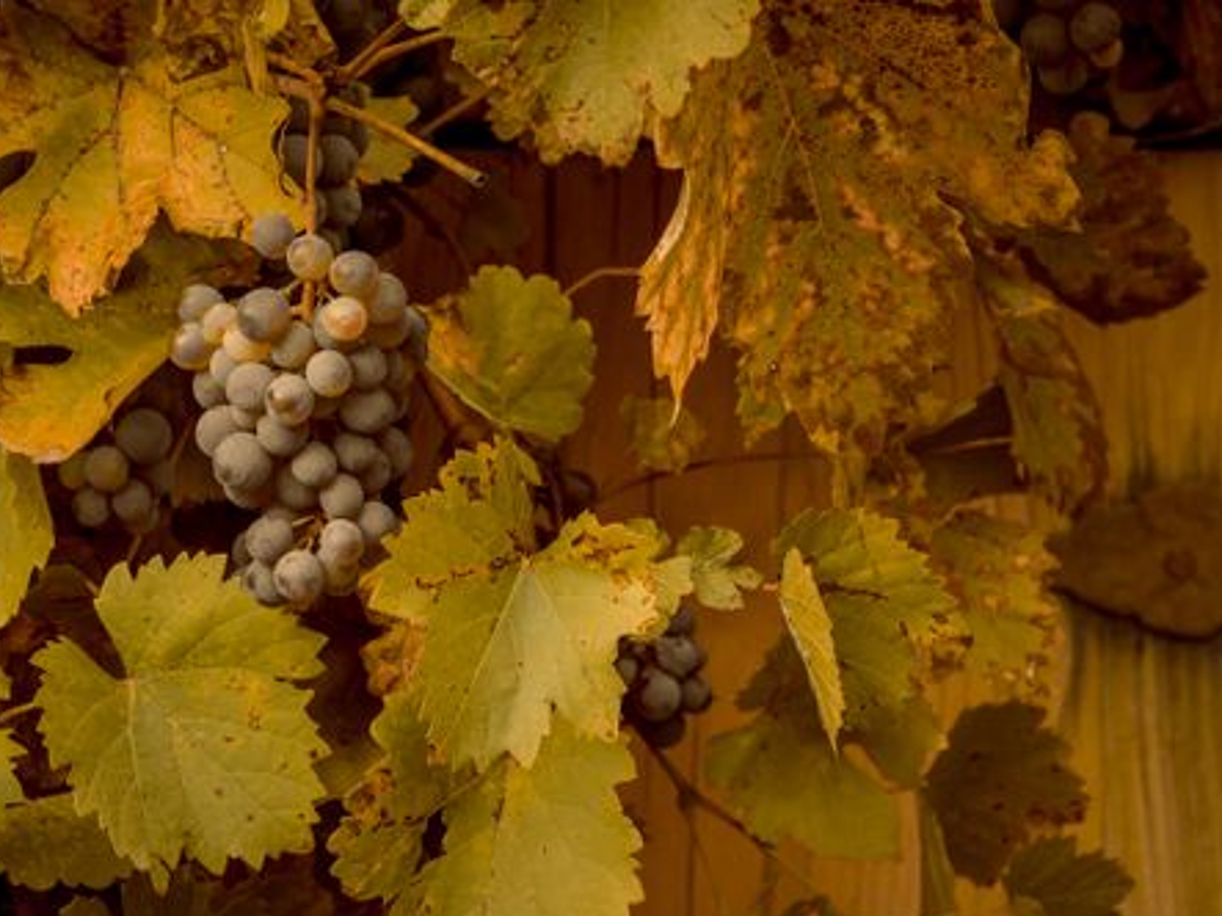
**Question:** Of point column 75, row 120 and point column 1104, row 285, which has the smaller depth?
**Answer:** point column 75, row 120

**Question:** From the viewpoint of this shot, is the vine leaf at column 188, row 721 under 70 inches away? Write 1 for yes and 0 for no.
**Answer:** 1

**Question:** What's the z-distance of point column 169, row 95 from the camera in inches?
**Answer:** 39.7

**Question:** Distance from the grape bunch at column 304, row 409 to the vine leaf at column 188, row 721 in inches?
**Answer:** 4.0

**Question:** What depth does the camera see the grape bunch at column 304, row 409 at in inches?
**Answer:** 38.0

**Question:** Based on this photo, what's the distance between point column 75, row 120 and point column 1104, row 285 in inches?
**Answer:** 15.1

**Question:** How far is point column 205, row 177 from where the picture was taken in inches?
**Answer:** 39.3

